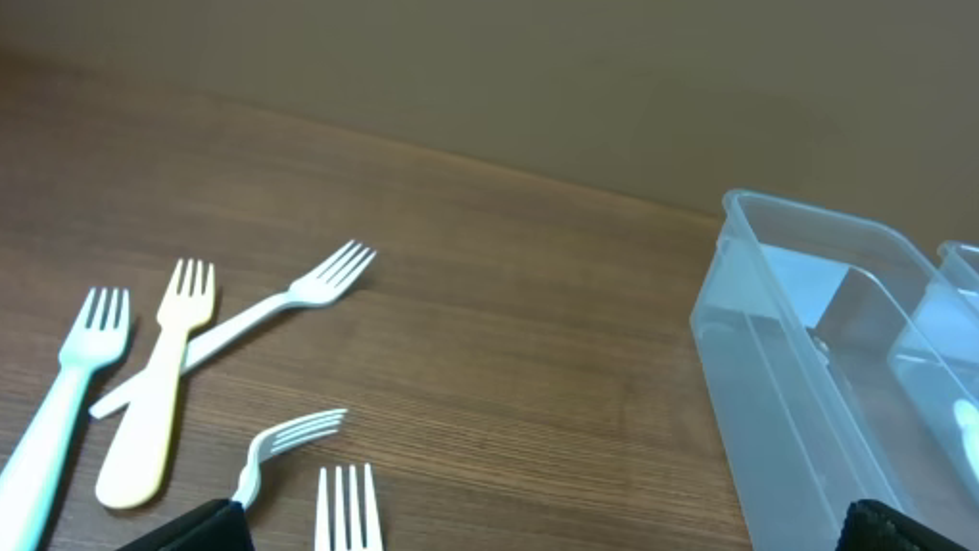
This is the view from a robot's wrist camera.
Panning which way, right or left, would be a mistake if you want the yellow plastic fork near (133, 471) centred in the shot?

Right

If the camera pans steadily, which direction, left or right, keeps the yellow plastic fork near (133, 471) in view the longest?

Left

